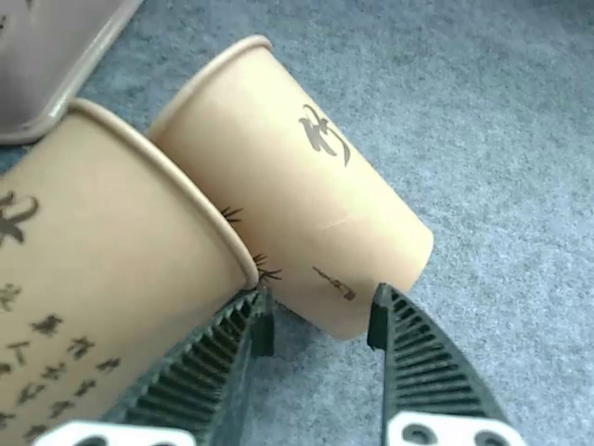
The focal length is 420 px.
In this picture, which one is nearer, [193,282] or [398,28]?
[193,282]

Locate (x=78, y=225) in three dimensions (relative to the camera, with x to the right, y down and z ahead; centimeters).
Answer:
(-5.0, 0.0, 9.1)

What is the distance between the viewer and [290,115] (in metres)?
0.126

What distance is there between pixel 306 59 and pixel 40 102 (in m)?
0.129

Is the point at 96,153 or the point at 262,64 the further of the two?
the point at 262,64

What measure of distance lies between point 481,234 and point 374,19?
0.144 m

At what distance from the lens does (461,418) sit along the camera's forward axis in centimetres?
7.5

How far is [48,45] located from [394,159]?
165 mm

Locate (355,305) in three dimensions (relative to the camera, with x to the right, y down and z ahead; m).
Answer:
(0.015, 0.026, 0.134)

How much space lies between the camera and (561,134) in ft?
0.874

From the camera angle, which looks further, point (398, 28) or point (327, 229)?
point (398, 28)

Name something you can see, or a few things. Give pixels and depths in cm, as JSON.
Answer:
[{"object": "basket", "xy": [45, 65], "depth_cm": 17.8}]

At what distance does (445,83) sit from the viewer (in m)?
0.253

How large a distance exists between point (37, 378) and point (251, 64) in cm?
9.7

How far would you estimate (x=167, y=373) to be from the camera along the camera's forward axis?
87mm

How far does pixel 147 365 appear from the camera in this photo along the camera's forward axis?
10.9 centimetres

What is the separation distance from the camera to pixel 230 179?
4.69 inches

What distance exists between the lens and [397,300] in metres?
0.115
